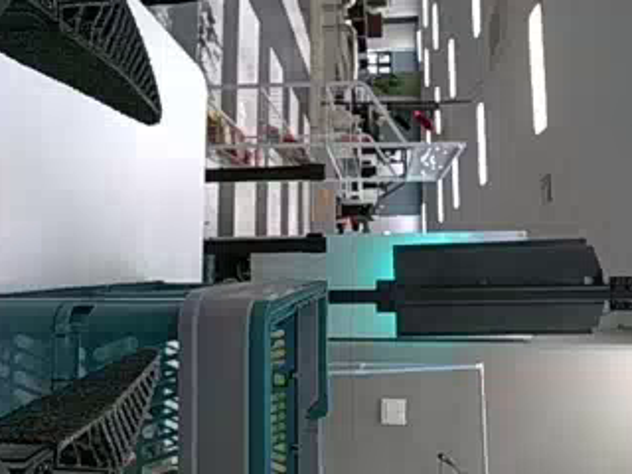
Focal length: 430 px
Query: How far into the scene is the spot at (313, 20), counting from the camera? Round it. Answer in a sentence.
Result: I'd say 6.7 meters.
Query: is the spot at (216, 20) nearer to camera compared to the spot at (413, 198)
Yes or no?
Result: yes
Query: The spot at (275, 34): more than 10 meters from the lens or not? Yes or no?
Result: no
Query: How far away does the spot at (415, 362) sit from the point where this was shot? Round it. Tell me briefly.
Result: About 2.2 meters.
Query: What's the range from the camera to the spot at (81, 141)? Round it. Answer in a sentence.
Result: It's about 0.5 meters away.
Query: In this picture, how far from the camera is the spot at (397, 411)? Round it. Tell me briefly.
Result: 2.2 meters or so.
